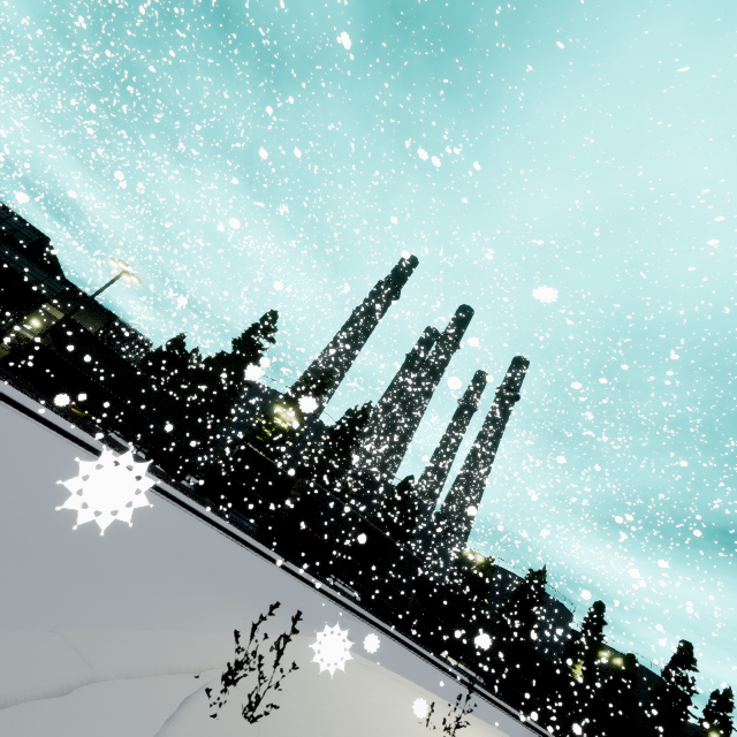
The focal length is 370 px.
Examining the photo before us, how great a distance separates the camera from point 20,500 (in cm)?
384

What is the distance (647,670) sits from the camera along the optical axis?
2153 inches

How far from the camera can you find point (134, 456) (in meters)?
20.5

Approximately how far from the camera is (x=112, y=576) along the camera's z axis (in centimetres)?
348

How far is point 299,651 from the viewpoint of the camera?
12.3 ft

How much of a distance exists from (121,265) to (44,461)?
81.5 ft

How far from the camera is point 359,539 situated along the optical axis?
4.80 meters

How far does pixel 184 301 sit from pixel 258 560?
1292 cm

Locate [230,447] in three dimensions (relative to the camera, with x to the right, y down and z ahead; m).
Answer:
(-12.66, 7.26, 33.91)

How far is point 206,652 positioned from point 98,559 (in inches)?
83.7

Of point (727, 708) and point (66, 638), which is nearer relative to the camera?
point (66, 638)

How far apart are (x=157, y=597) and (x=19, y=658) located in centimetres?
292

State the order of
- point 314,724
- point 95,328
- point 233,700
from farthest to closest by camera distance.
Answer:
1. point 95,328
2. point 314,724
3. point 233,700

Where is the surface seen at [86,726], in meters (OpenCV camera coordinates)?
(-0.94, 1.19, 1.23)

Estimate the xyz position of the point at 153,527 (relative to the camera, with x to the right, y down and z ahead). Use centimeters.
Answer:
(-418, 311, 718)

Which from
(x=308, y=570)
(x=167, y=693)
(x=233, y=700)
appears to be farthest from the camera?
(x=308, y=570)

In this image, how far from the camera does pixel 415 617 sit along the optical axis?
26.9 metres

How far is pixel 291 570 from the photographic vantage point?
17578mm

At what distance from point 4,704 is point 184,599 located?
367 centimetres

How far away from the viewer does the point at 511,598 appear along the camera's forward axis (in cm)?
4462

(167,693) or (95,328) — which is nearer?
(167,693)

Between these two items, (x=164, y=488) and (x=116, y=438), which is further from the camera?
(x=116, y=438)

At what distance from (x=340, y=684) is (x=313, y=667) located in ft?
1.03
